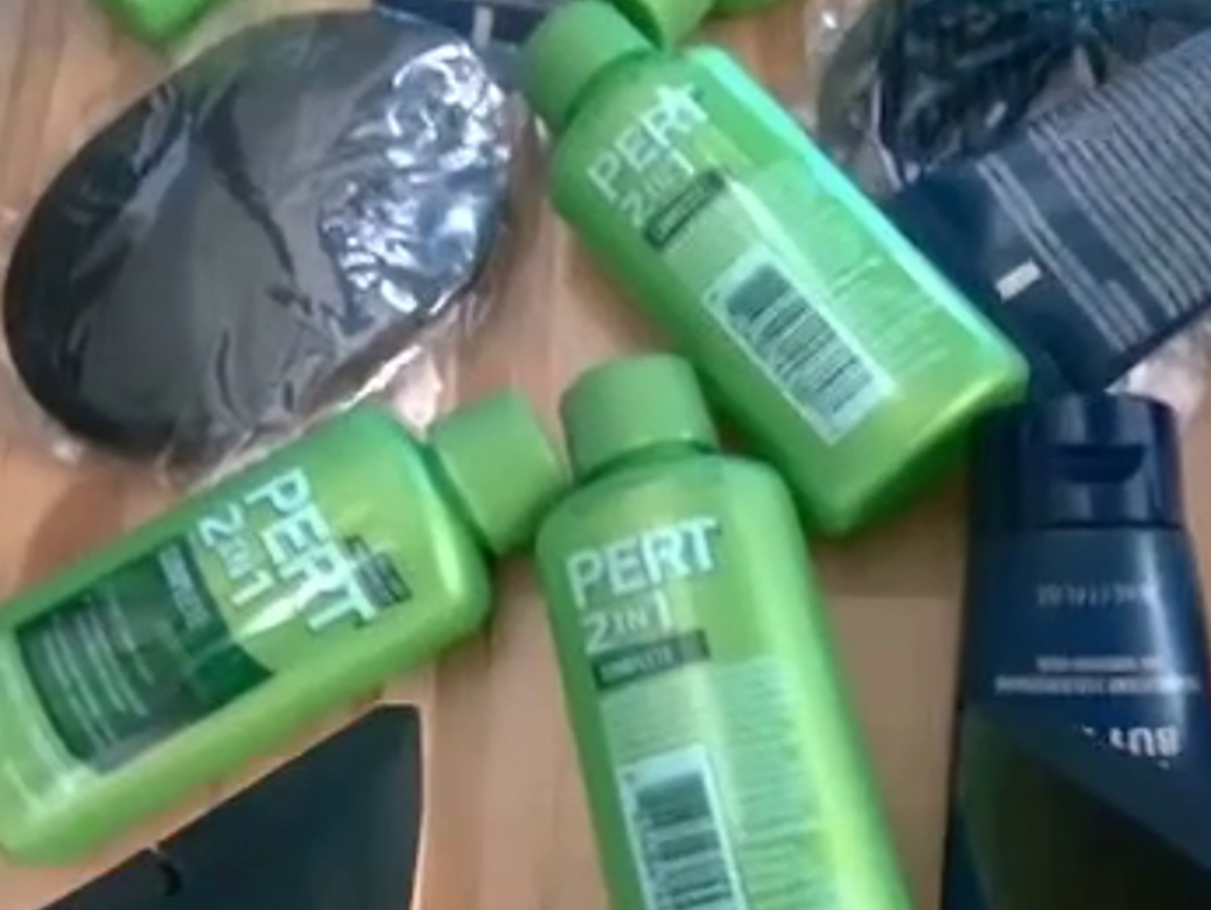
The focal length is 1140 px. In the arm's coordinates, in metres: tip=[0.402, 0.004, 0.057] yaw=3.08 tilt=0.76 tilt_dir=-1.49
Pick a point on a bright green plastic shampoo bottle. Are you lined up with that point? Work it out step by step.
Bright green plastic shampoo bottle: at (729, 757)
Where the gripper would land if it went straight down: (728, 808)
Offset right in the image ≈ 0.001 m
Offset up in the image ≈ 0.006 m
Image right, in the arm's axes = (cos(yaw), sin(yaw)) = (cos(3.08), sin(3.08)) = (-0.998, 0.062)
Image up, in the arm's axes = (-sin(yaw), cos(yaw)) = (-0.062, -0.998)
Move = offset right × image right + offset up × image up = 0.001 × (-0.998, 0.062) + 0.006 × (-0.062, -0.998) = (-0.001, -0.006) m
Goal = tip + move = (0.402, 0.004) + (-0.001, -0.006) = (0.401, -0.002) m
Distance to move = √((-0.001)² + (-0.006)²) = 0.006 m
Lined up (within 0.02 m)? 0.006 < 0.02, so yes
